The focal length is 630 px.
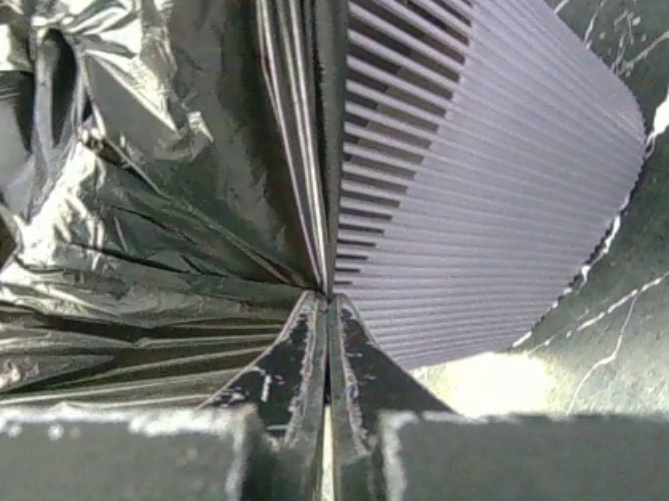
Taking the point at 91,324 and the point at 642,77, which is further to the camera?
the point at 642,77

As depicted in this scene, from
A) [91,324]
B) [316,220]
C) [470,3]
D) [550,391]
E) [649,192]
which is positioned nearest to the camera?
[316,220]

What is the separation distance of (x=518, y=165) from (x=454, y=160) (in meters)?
0.05

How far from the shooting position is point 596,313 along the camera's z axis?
0.35 metres

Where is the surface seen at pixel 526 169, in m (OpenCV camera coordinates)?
(0.078, -0.033, 0.253)

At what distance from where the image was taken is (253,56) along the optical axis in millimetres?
144

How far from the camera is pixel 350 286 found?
0.22m

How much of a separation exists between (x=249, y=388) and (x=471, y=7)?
0.15 m

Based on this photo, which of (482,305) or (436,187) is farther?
(482,305)

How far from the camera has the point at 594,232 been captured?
1.124ft

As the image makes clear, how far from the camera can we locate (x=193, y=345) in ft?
0.54

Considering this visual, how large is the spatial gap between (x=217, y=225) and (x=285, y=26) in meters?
0.05

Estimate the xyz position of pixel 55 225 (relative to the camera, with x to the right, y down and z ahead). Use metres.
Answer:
(-0.071, -0.006, 0.158)

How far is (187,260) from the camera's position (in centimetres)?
15.8

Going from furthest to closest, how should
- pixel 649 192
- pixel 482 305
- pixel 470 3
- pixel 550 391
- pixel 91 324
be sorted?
pixel 550 391 > pixel 649 192 > pixel 482 305 > pixel 470 3 > pixel 91 324

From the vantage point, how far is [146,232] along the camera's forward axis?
0.15 metres

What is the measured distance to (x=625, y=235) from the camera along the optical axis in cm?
34.7

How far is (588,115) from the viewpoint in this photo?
0.28 metres

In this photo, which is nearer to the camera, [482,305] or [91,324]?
[91,324]

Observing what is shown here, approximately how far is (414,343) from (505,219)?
6.8cm

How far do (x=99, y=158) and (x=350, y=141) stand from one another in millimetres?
68

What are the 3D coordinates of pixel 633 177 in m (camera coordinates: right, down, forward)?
(0.164, -0.040, 0.339)

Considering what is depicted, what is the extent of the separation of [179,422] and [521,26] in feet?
0.72
